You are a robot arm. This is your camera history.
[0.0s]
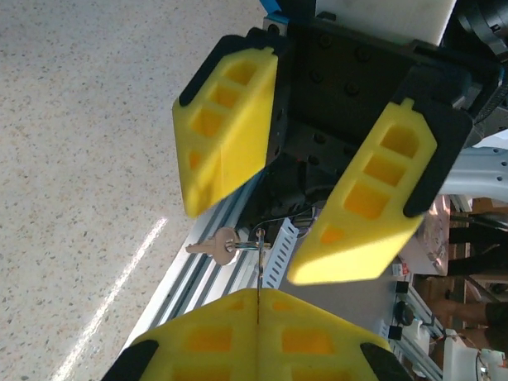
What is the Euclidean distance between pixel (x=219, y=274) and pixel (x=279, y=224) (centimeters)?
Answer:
13.0 cm
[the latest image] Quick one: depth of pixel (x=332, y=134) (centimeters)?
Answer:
15.0 cm
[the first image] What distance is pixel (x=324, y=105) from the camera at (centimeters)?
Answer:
14.3 cm
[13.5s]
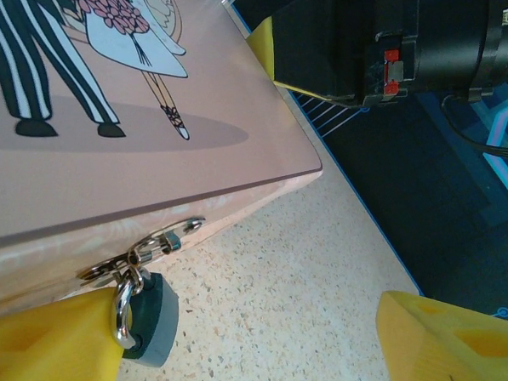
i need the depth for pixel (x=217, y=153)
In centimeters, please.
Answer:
10.3 cm
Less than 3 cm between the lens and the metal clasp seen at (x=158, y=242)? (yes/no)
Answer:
no
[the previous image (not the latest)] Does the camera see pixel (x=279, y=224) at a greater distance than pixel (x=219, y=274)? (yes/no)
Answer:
yes
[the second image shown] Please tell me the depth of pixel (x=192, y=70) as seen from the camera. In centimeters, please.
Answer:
11.7 cm
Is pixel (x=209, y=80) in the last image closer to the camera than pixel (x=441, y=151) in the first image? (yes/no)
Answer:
no
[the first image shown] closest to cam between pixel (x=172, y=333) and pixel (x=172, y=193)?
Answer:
pixel (x=172, y=333)
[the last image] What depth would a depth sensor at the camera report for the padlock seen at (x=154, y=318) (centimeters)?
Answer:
8.8 cm
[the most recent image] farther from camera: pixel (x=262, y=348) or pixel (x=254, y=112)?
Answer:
pixel (x=262, y=348)
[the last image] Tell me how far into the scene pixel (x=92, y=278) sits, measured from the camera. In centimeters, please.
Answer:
8.1 cm
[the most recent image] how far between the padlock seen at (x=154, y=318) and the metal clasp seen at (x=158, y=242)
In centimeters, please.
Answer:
2.2 cm
